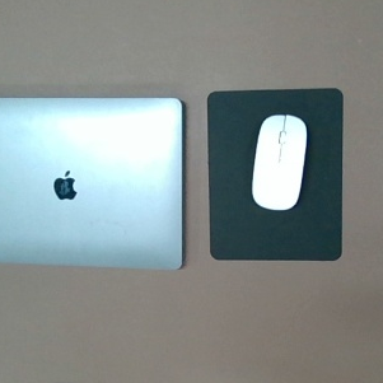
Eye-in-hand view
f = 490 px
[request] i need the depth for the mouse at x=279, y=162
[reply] Looks like 59.2 cm.
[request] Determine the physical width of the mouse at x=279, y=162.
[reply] 5.8 cm or so.
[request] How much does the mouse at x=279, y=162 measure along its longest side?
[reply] Probably 11.5 cm.
